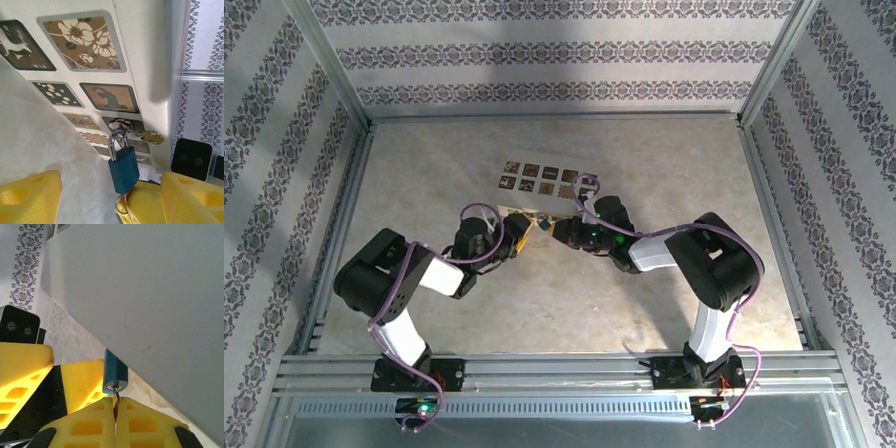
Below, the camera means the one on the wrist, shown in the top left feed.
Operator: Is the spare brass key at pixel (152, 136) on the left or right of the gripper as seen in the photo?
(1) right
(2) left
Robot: 1
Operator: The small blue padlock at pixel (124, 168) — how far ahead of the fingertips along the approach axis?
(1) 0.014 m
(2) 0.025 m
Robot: 2
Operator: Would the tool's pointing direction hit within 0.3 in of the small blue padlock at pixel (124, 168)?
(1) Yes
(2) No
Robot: 2
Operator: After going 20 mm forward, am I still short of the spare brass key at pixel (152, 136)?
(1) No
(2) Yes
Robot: 2
